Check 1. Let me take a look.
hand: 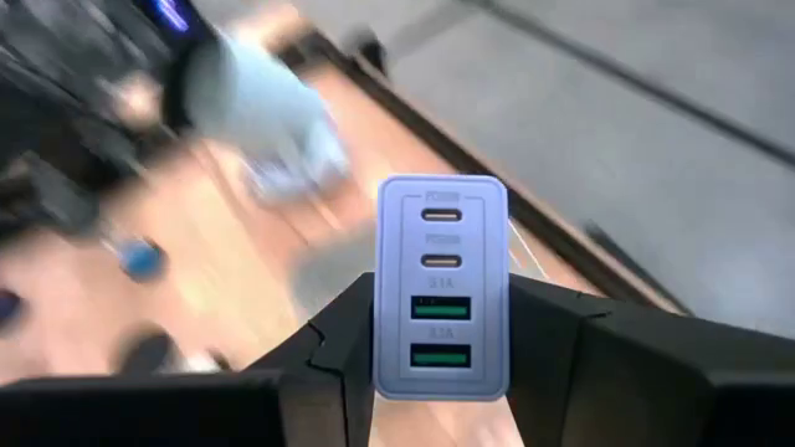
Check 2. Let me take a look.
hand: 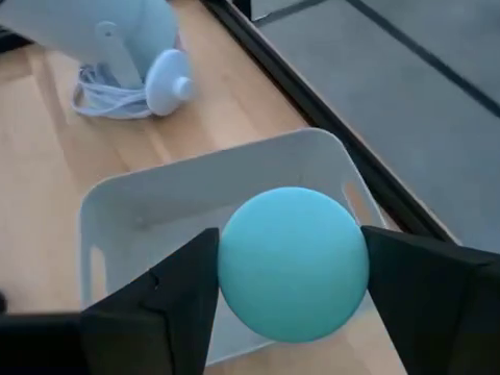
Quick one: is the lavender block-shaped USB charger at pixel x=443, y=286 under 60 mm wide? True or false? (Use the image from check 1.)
true

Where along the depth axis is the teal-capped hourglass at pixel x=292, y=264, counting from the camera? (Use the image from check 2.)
Relative to the camera, the teal-capped hourglass at pixel x=292, y=264 sits at a depth of 95 mm.

